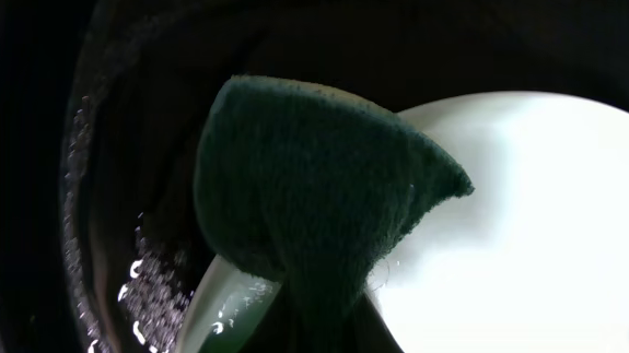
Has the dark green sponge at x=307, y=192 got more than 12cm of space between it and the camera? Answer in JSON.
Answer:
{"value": false}
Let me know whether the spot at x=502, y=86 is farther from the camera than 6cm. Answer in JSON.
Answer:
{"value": true}
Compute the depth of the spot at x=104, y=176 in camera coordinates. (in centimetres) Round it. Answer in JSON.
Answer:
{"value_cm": 10}
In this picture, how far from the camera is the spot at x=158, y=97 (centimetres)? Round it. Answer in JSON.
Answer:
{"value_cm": 10}
